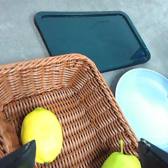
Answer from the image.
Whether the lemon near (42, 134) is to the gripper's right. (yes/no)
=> No
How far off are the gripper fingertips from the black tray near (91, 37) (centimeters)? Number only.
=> 38.3
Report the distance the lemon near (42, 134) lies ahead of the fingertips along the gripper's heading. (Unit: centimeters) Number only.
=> 11.7
